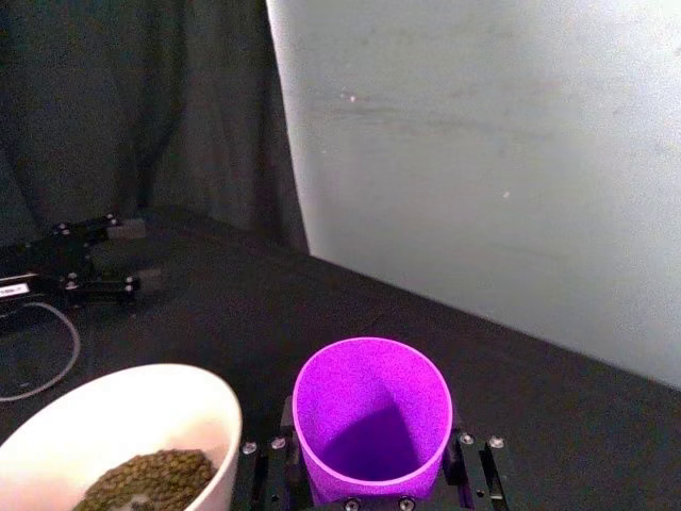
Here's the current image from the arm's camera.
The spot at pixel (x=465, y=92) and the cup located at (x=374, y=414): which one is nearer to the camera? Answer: The cup located at (x=374, y=414).
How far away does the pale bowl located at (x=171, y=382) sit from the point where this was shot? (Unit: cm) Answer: 28.9 centimeters.
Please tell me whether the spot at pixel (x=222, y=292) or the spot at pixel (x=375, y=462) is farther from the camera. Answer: The spot at pixel (x=222, y=292).
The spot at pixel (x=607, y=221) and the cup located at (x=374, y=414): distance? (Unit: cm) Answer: 58.2 centimeters.
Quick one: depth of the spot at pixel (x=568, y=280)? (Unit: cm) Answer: 66.6 centimeters.
